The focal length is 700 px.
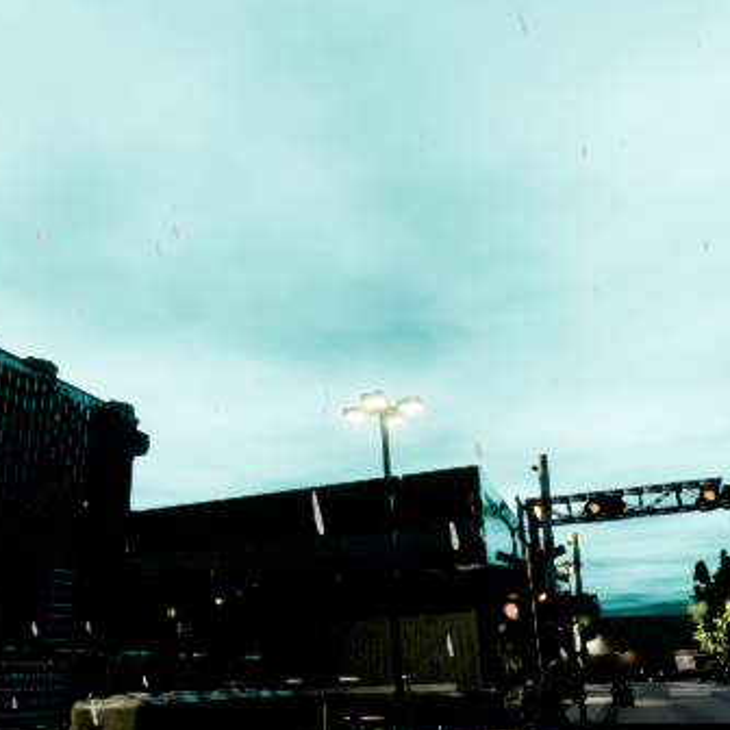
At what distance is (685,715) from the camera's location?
3290cm

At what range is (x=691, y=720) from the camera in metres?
30.0

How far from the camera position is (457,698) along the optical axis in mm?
23441

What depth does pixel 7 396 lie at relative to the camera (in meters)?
9.90

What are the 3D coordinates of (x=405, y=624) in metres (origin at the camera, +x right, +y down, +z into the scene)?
(1.48, 9.84, 25.11)

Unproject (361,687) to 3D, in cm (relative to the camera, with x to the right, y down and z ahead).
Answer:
(-13, 1208, 2464)

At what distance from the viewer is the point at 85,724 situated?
24.1 ft

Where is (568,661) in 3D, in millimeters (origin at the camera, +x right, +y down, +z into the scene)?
(19645, 29131, 65233)

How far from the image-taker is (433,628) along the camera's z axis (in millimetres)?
24758

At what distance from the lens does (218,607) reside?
107 ft

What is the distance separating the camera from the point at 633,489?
90.0ft

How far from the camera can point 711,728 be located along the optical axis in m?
21.0

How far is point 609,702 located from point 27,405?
1729 inches
